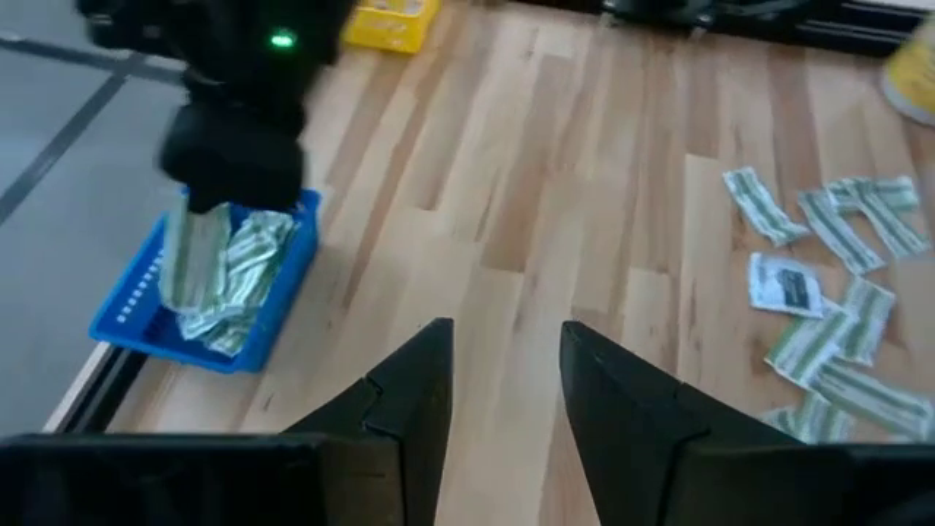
Q1. Which of the gripper's sides, right or left, faces the green-and-white strip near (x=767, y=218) from the wrist camera's view?
A1. Right.

Q2. Within the frame, could more equal-width items be lined up side by side to the left of the green-and-white strip than to its right?
A2. Yes.

